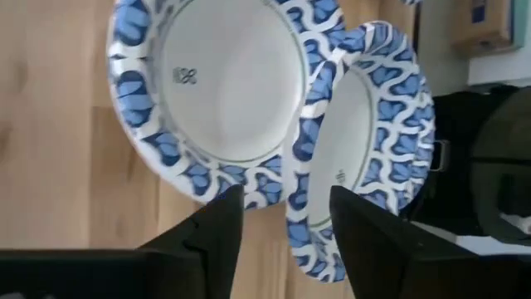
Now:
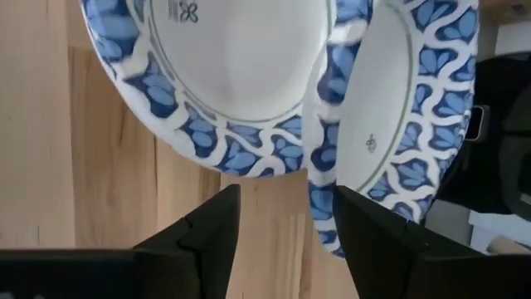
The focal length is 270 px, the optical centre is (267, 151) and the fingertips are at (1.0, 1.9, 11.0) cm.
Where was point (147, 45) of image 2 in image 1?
[158, 110]
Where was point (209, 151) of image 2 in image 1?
[205, 190]
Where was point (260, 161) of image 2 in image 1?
[246, 197]
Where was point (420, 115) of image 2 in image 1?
[380, 153]
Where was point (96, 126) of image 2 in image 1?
[110, 168]
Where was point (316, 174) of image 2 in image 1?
[292, 212]
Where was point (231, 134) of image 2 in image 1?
[222, 175]
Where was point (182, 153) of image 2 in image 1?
[182, 192]
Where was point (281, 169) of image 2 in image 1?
[264, 202]
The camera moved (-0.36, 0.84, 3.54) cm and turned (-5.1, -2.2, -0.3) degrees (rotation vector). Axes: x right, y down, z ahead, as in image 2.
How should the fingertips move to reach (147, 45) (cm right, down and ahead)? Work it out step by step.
Match in image 1: (158, 110)
Lens distortion: small
With the camera's turn undone = (158, 110) rotated by (5.1, 2.2, 0.3) degrees = (168, 85)
Disparity in y = 85 - 45 = 40 px
Pixels from centre = 85 - 151 = -66 px
Depth = (focal length * move down - pixels from centre * move ahead) / disparity = (270 * 0.84 - (-66) * 3.54) / 40 = (226.8 - (-233.64)) / 40 = 460.44 / 40 = 11.5 cm
Right of the camera = (x - centre x) * depth / focal length = (147 - 267) * 11.5 / 270 = -5.1 cm
Down from the camera = (y - centre y) * depth / focal length = (45 - 151) * 11.5 / 270 = -4.5 cm
From the fingertips = (right, down, depth) - fingertips = (-5.1, -4.5, 11.5) - (1.0, 1.9, 11.0) = (-6.1, -6.4, 0.5) cm
Between the fingers? no
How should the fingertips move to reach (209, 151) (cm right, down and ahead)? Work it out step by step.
Match in image 1: (205, 190)
Lens distortion: small
With the camera's turn undone = (205, 190) rotated by (5.1, 2.2, 0.3) degrees = (216, 165)
Disparity in y = 165 - 151 = 14 px
Pixels from centre = 165 - 151 = 14 px
Depth = (focal length * move down - pixels from centre * move ahead) / disparity = (270 * 0.84 - 14 * 3.54) / 14 = (226.8 - 49.56) / 14 = 177.24 / 14 = 12.7 cm
Right of the camera = (x - centre x) * depth / focal length = (209 - 267) * 12.7 / 270 = -2.7 cm
Down from the camera = (y - centre y) * depth / focal length = (151 - 151) * 12.7 / 270 = 0.0 cm
From the fingertips = (right, down, depth) - fingertips = (-2.7, 0.0, 12.7) - (1.0, 1.9, 11.0) = (-3.7, -1.9, 1.7) cm
Between the fingers? no
